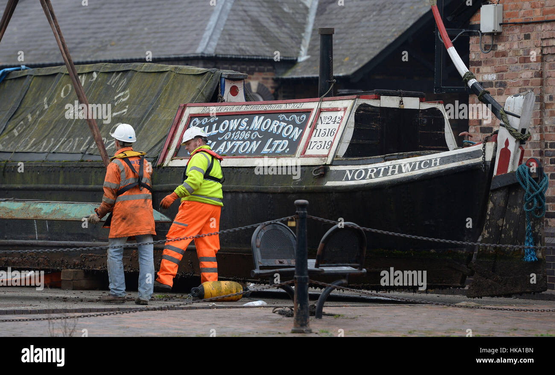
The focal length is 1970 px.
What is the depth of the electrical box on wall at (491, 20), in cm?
2532.8
